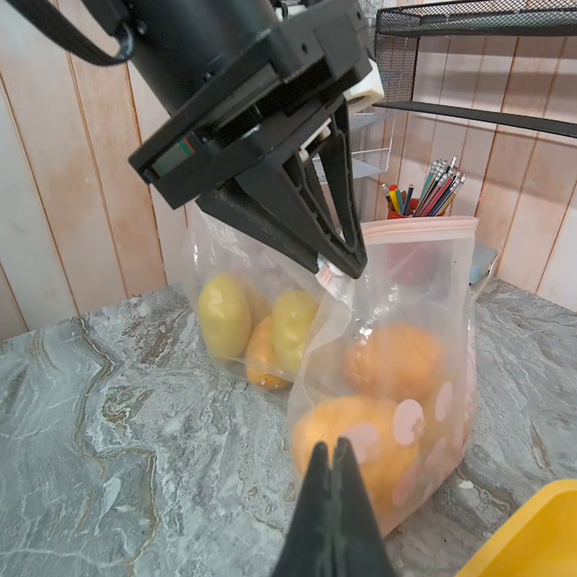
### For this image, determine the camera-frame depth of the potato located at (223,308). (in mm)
374 millimeters

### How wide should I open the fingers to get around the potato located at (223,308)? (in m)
0.057 meters

